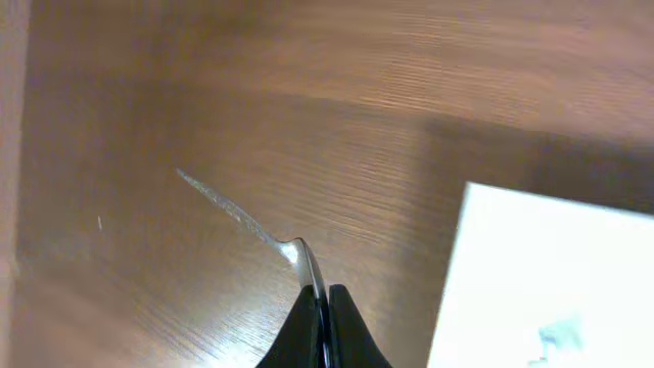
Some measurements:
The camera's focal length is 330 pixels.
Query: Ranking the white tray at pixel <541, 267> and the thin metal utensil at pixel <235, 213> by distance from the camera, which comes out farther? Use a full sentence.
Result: Between the white tray at pixel <541, 267> and the thin metal utensil at pixel <235, 213>, the object deeper in the scene is the thin metal utensil.
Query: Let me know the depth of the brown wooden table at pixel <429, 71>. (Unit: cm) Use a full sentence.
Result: The range from the camera to the brown wooden table at pixel <429, 71> is 24.5 cm.
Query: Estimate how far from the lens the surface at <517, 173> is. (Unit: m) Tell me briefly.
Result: The surface at <517, 173> sits 0.220 m from the camera.
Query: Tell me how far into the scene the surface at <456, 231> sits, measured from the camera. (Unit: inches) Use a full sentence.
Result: Looking through the camera, the surface at <456, 231> is about 9.3 in away.
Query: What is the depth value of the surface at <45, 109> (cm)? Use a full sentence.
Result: The surface at <45, 109> appears at a camera distance of 43.0 cm.
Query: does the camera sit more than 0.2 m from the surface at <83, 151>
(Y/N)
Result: Y
